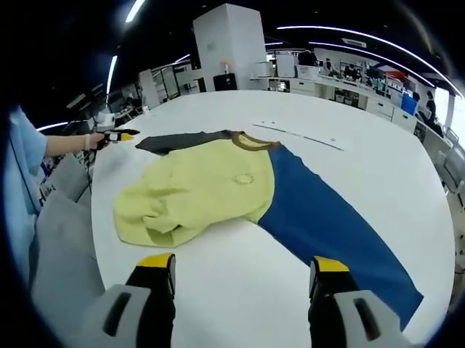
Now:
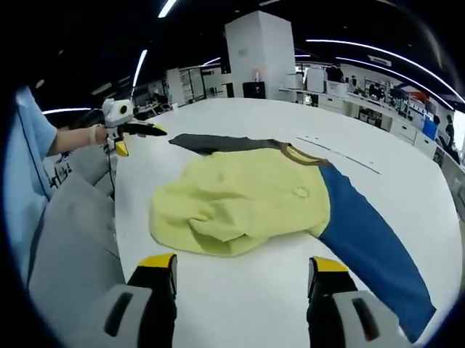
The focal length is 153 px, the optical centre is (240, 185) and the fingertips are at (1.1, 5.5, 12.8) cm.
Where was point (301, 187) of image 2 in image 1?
[245, 173]
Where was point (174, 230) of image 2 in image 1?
[133, 228]
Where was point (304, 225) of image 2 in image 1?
[242, 211]
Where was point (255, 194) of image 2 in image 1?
[198, 186]
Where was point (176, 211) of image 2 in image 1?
[131, 211]
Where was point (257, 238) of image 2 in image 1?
[193, 228]
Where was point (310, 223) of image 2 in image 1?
[249, 209]
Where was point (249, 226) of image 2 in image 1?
[184, 217]
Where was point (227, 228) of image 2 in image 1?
[166, 221]
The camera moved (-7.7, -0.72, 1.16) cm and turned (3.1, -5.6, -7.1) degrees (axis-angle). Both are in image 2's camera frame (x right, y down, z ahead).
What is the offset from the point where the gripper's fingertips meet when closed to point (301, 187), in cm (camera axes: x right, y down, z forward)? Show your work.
In image 1: (245, 173)
Lens distortion: too large to triangulate
Depth by eye ≈ 27.7 cm
Right of the camera ≈ 11.6 cm
Down from the camera ≈ 0.3 cm
Offset = (right, down, depth) - fingertips = (11.6, 0.3, 27.7) - (1.1, 5.5, 12.8) = (10.5, -5.2, 14.9) cm
Between the fingers? no
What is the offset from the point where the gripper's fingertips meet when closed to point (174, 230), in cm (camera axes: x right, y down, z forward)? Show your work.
In image 1: (133, 228)
Lens distortion: too large to triangulate
Depth by eye ≈ 22.8 cm
Right of the camera ≈ -10.8 cm
Down from the camera ≈ 7.4 cm
Offset = (right, down, depth) - fingertips = (-10.8, 7.4, 22.8) - (1.1, 5.5, 12.8) = (-11.9, 1.9, 10.0) cm
Between the fingers? no
